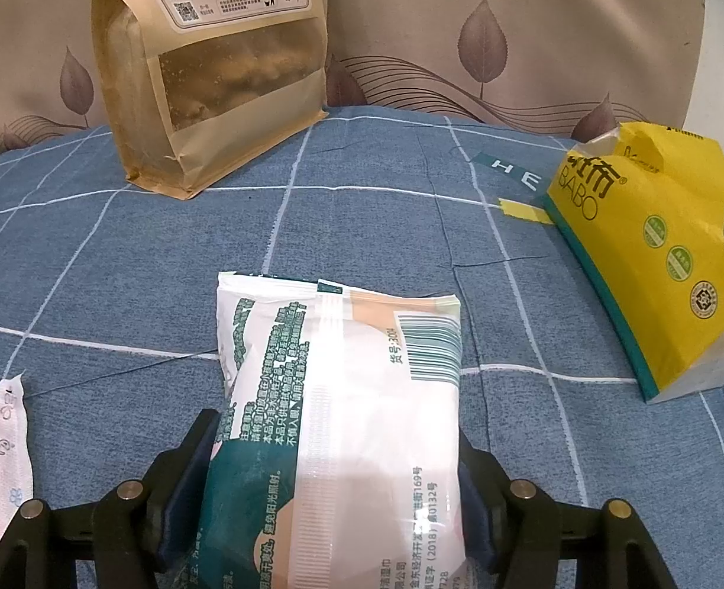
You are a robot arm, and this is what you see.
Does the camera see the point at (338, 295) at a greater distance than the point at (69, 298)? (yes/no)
no

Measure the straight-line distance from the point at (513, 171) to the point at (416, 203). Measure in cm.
10.6 cm

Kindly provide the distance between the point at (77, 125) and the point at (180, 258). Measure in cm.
36.2 cm

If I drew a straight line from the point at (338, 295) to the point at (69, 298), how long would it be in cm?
14.4 cm

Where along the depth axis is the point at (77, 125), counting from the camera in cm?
31.8 cm

